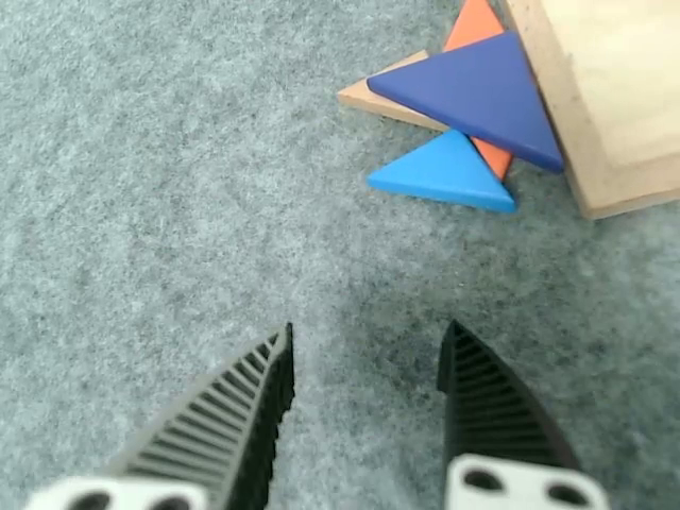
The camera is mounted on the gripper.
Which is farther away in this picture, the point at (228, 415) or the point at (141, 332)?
the point at (141, 332)
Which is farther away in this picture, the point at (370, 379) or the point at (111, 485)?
the point at (370, 379)
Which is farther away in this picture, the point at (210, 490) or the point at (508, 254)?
the point at (508, 254)
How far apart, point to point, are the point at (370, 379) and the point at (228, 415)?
approximately 2.4 in
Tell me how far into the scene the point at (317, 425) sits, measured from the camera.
approximately 5.6 in
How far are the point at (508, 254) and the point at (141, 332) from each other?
approximately 4.8 in
